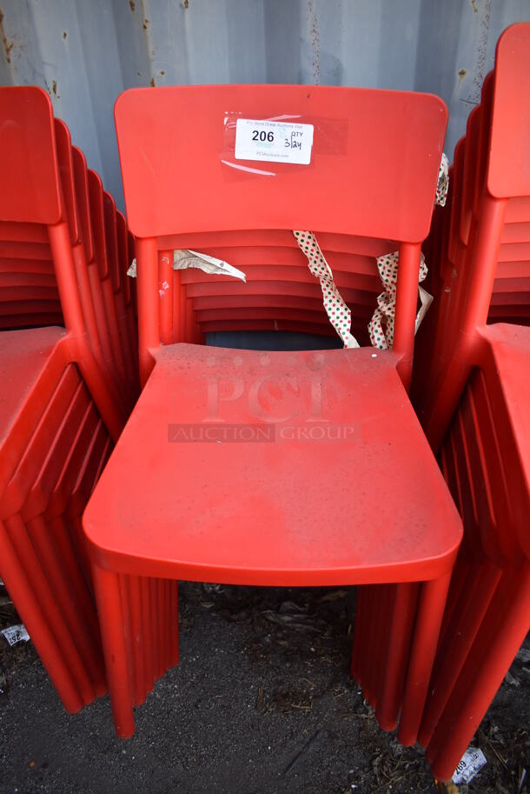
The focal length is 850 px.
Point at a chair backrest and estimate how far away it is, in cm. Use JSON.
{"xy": [274, 195], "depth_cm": 112.9}
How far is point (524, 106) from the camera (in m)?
0.997
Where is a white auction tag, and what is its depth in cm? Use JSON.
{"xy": [273, 141], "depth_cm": 110.0}
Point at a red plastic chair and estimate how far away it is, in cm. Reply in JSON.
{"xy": [360, 389], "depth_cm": 109.9}
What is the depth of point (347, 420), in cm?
104.7
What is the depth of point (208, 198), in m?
1.127
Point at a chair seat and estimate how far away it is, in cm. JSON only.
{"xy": [274, 475], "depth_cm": 97.6}
